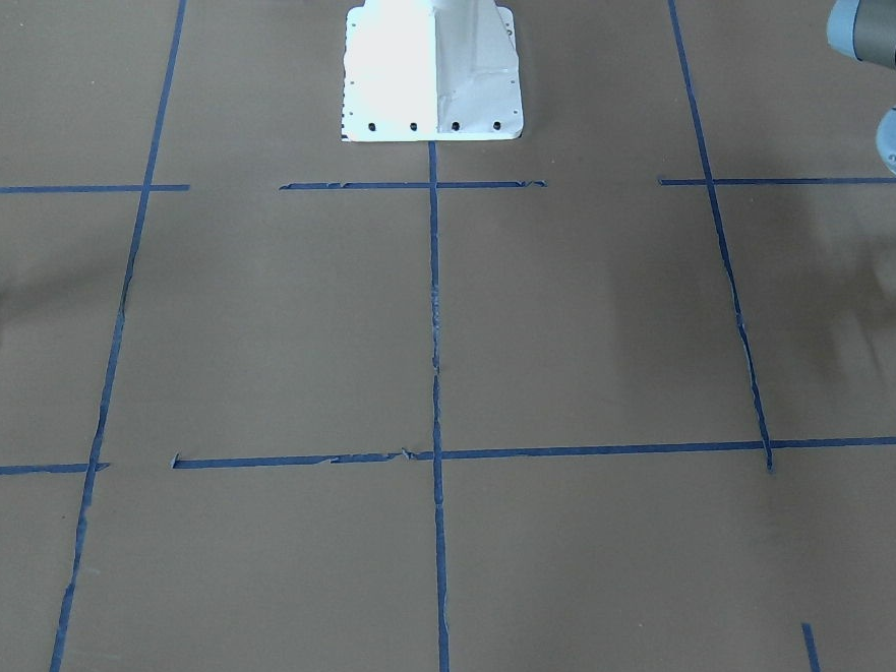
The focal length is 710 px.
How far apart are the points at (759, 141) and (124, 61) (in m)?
0.962
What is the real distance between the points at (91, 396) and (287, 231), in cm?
32.0
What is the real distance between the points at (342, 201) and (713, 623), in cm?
70.6
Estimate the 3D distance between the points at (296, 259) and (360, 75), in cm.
32.6
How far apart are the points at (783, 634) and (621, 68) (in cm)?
84.2
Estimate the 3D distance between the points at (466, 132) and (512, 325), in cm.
31.6
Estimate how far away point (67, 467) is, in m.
0.812
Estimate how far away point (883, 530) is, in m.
0.817
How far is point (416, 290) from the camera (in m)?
0.922
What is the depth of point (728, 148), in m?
1.052
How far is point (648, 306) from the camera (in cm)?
92.9
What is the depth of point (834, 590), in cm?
78.6
